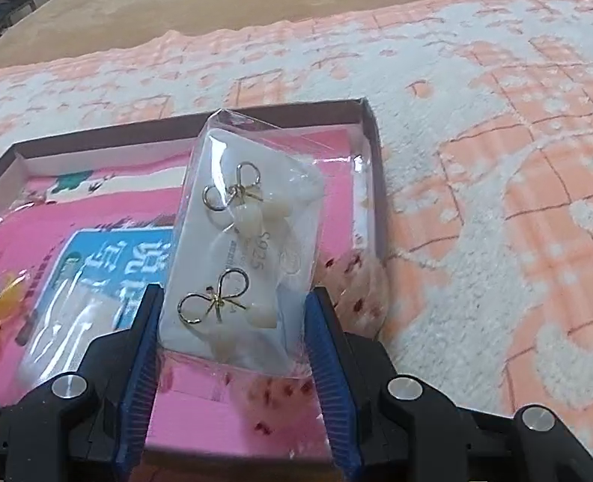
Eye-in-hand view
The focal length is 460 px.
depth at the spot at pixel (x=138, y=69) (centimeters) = 49.0
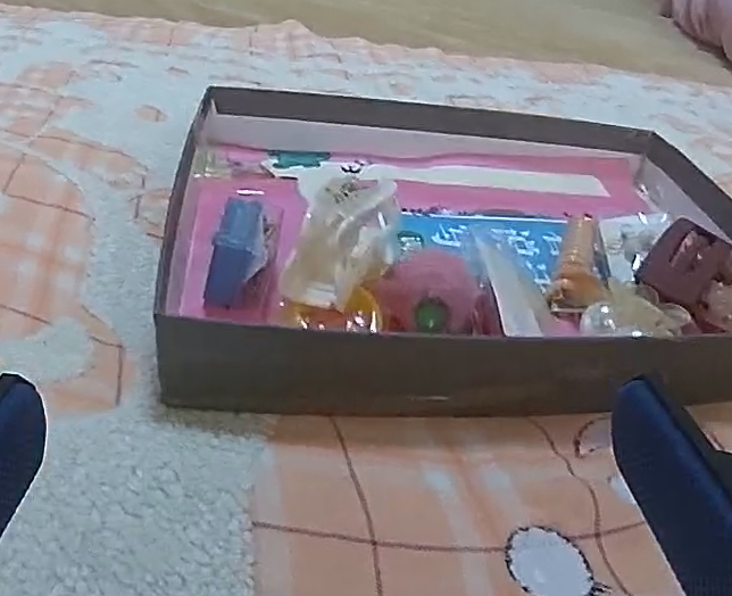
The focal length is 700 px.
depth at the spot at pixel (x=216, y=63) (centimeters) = 54.1
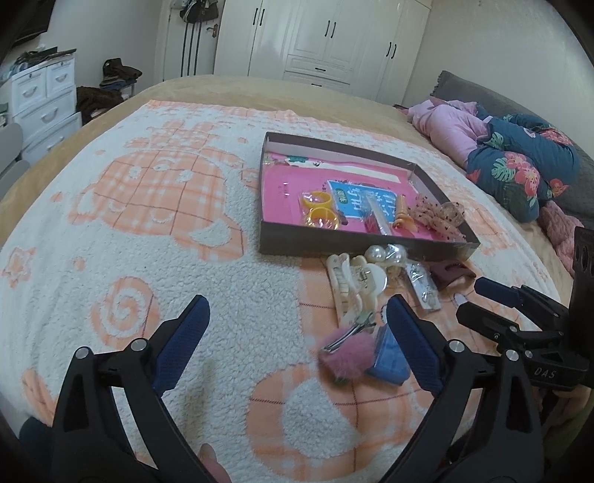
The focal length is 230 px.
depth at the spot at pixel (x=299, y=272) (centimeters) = 20.1
